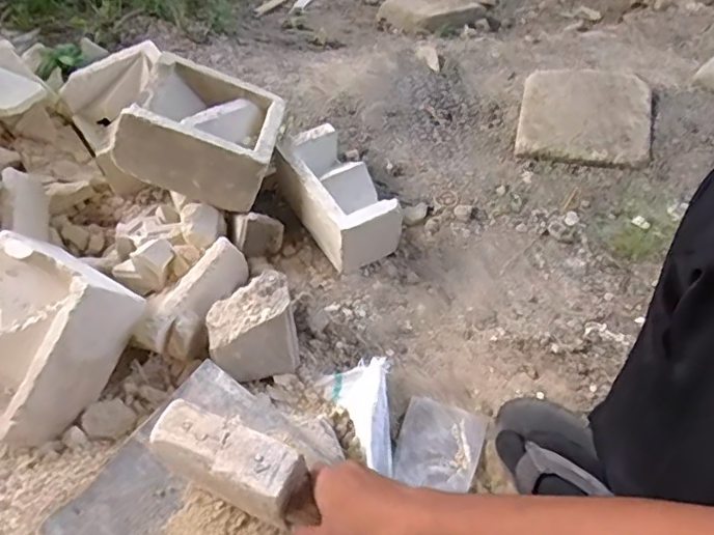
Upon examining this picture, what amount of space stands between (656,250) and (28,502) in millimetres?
857

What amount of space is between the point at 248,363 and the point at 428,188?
0.402 meters

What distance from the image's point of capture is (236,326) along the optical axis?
0.747 meters

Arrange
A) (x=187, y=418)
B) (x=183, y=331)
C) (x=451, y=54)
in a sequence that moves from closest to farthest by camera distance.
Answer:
(x=187, y=418)
(x=183, y=331)
(x=451, y=54)

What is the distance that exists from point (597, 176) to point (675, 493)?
59.3 centimetres

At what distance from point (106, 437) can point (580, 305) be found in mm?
627

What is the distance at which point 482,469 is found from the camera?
2.354ft

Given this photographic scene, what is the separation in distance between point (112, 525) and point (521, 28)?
1407 mm

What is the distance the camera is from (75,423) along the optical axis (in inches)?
28.92

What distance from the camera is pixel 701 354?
0.418 m

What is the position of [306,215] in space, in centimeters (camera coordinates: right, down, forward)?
(-7.3, -7.6, 89.3)

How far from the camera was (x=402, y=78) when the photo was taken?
1152 millimetres

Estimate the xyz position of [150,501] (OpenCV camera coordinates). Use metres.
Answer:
(-0.214, 0.243, 0.638)

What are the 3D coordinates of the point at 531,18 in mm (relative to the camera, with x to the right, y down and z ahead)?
(438, -625, 1537)

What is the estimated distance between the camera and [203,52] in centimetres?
118.3

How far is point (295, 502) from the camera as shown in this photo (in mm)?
560

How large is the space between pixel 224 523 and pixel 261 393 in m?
0.179

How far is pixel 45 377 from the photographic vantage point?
0.685 m

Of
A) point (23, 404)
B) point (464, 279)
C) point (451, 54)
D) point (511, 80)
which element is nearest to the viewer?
point (23, 404)

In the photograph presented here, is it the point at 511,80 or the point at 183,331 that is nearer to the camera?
the point at 183,331

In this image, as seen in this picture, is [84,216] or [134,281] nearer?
[134,281]

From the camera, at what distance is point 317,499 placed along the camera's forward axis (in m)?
0.540
